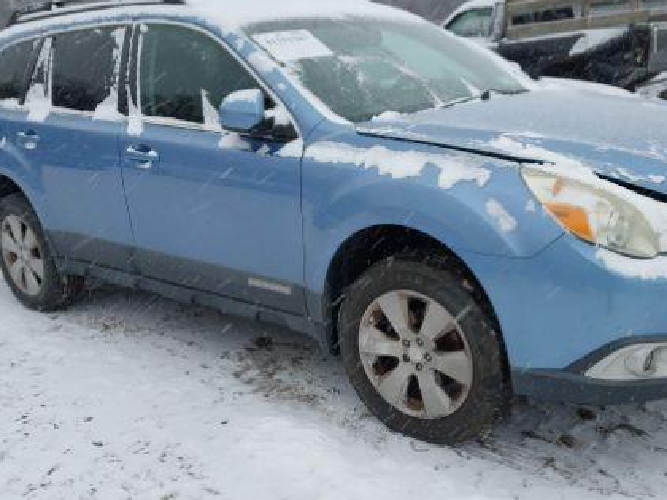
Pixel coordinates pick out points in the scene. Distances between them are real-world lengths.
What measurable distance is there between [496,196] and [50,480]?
2139mm

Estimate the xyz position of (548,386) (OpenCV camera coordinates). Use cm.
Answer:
(79, 50, 275)

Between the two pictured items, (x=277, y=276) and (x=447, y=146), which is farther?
(x=277, y=276)

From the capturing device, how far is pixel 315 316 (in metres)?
3.44

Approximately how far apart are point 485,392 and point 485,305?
13.4 inches

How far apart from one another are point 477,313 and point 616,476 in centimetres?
86

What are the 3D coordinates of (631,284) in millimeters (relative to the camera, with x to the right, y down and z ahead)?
(996, 117, 2526)

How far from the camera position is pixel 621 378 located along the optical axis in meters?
2.64

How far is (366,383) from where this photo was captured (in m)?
3.32

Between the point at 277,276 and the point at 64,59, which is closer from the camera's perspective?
the point at 277,276

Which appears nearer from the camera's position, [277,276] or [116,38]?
[277,276]

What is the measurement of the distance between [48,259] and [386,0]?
2341 inches

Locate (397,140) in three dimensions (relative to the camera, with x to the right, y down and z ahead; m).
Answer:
(0.26, -0.44, 3.11)

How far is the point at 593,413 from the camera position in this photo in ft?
11.1

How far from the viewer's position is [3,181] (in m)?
5.16

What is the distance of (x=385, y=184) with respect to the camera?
3.02 m

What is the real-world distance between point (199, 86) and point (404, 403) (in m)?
1.85

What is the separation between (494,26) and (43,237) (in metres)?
7.29

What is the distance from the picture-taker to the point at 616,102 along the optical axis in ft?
12.2

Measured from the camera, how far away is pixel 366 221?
309cm

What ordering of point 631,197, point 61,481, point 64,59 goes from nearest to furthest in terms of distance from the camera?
point 631,197, point 61,481, point 64,59

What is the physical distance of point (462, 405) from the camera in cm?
301

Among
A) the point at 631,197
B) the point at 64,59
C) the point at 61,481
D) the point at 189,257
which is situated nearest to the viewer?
the point at 631,197
